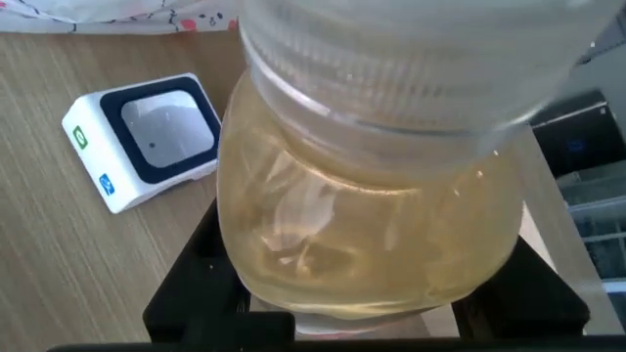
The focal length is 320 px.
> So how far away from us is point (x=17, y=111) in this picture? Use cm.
Looks like 26 cm.
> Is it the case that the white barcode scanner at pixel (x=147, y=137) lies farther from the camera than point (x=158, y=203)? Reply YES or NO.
NO
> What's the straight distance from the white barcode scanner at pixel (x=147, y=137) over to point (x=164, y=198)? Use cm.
Looks like 8 cm.
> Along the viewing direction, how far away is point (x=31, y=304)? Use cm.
The depth is 23 cm.
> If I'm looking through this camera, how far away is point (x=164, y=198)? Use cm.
Depth: 32 cm.
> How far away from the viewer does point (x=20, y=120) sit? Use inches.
Its depth is about 10 in.
